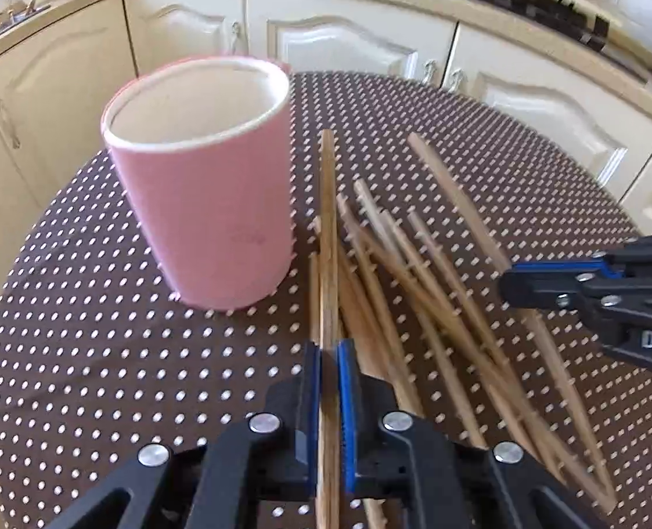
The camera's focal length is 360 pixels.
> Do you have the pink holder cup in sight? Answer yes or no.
yes
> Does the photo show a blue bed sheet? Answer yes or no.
no
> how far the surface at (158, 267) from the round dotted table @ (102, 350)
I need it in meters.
0.065
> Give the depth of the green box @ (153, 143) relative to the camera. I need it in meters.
green box not visible
